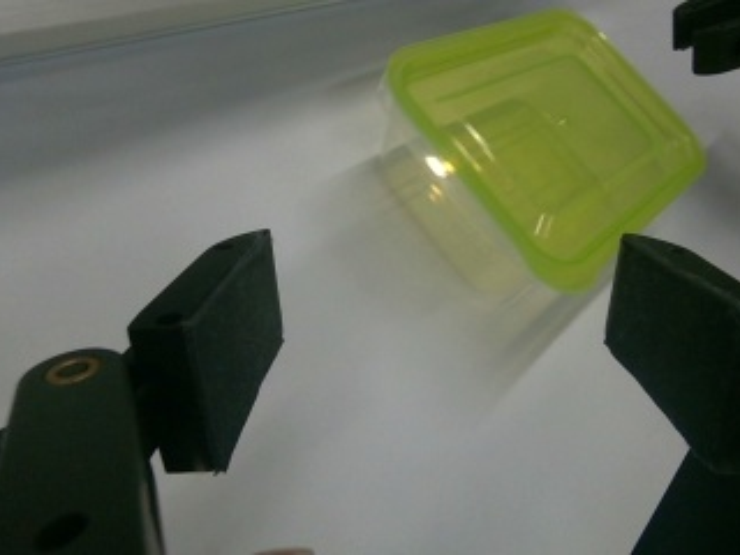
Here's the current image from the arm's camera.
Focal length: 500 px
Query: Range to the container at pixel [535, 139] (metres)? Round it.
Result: 0.20
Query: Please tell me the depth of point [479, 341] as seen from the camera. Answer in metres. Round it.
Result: 0.20
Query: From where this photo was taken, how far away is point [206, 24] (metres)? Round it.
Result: 0.23
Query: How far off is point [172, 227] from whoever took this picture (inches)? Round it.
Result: 7
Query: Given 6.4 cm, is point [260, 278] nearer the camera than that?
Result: no
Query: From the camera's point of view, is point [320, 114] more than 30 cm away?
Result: no
